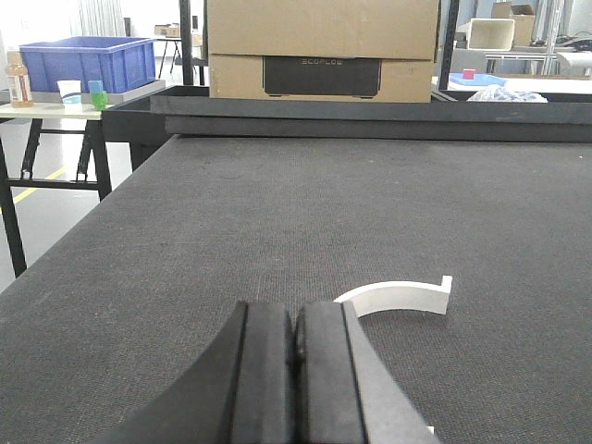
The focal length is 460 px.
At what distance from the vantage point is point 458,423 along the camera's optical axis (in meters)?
0.286

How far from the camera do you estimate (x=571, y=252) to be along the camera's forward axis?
0.480m

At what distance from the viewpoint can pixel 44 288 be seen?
0.424m

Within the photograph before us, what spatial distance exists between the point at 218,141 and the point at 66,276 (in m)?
0.544

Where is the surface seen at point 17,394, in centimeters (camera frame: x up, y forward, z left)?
(-12.5, 30.3, 17.4)

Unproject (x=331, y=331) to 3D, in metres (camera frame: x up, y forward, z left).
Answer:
(-0.027, 0.095, -0.009)

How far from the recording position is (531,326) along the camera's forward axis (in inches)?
14.49

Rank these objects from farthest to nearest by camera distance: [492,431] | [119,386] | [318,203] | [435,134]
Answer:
1. [435,134]
2. [318,203]
3. [119,386]
4. [492,431]

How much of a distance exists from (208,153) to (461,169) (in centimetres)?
44.1

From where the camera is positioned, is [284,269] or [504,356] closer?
[504,356]

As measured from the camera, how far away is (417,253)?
0.482m

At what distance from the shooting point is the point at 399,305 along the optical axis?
39.6cm

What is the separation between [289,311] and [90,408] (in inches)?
6.53

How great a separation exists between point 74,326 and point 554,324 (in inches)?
14.97

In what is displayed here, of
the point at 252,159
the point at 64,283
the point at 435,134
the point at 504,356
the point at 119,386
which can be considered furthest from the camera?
the point at 435,134

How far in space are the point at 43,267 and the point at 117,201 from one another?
18.8cm

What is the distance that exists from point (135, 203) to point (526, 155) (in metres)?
0.638

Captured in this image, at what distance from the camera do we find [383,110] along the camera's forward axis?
0.928m

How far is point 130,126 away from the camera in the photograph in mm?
1033

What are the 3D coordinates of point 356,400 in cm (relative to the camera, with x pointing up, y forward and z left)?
(-3.3, 7.6, -1.2)

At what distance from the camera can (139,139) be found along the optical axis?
101.7cm

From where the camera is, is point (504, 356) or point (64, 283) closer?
point (504, 356)

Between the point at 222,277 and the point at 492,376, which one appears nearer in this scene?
the point at 492,376
